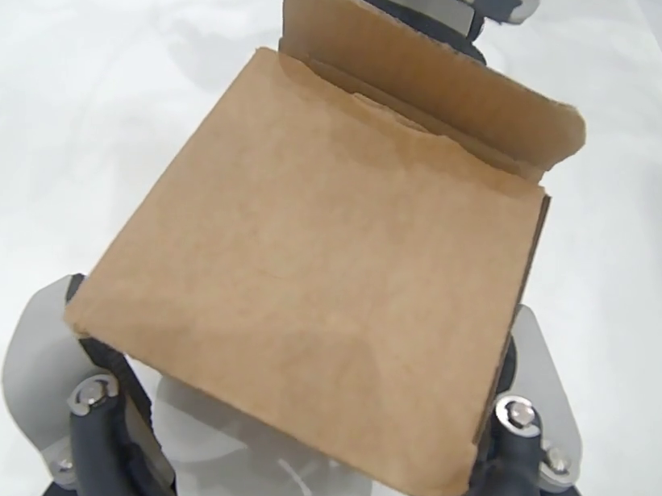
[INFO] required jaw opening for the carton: 8.3 cm
